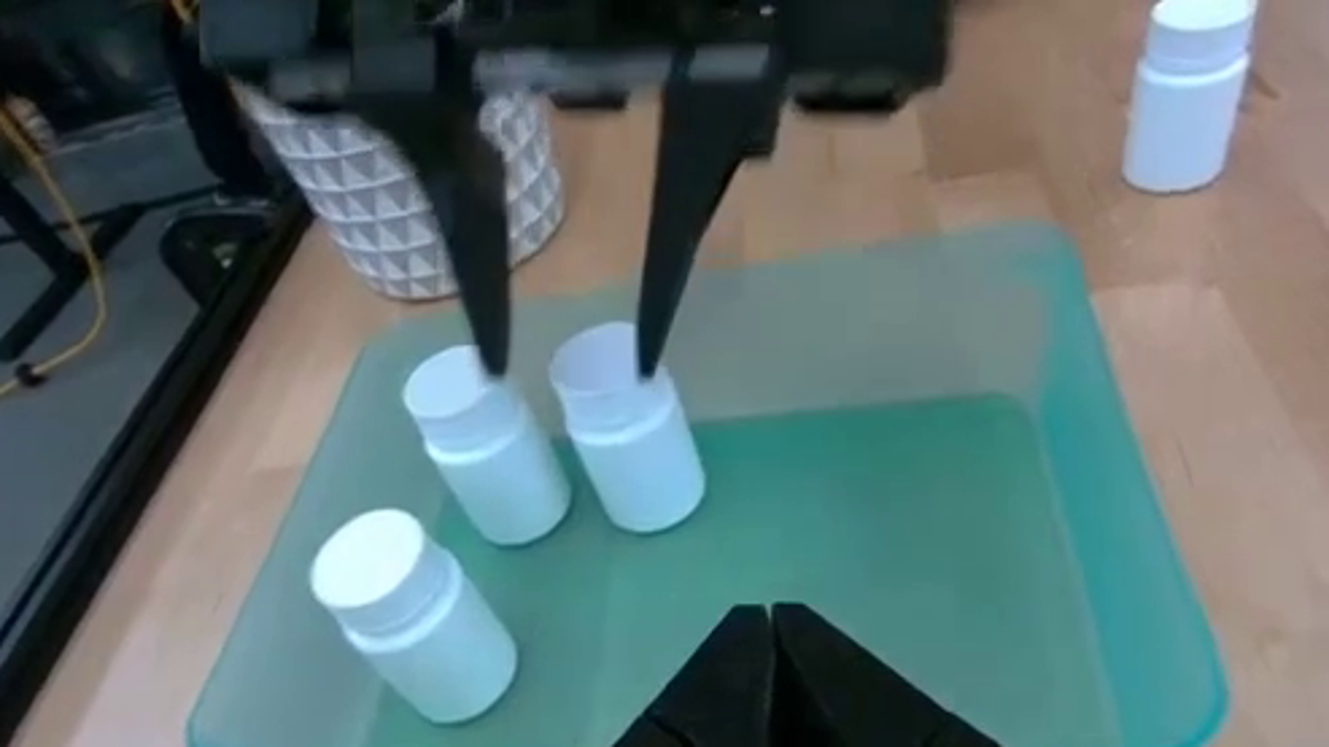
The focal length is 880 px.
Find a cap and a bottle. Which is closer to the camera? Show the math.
Cap: at (378, 567), depth ≈ 24.8 cm
Bottle: at (1195, 66), depth ≈ 33.7 cm
Comparison: 24.8 < 33.7
Answer: cap
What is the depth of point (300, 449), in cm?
41.2
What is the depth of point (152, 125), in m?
3.134
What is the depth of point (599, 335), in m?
0.291
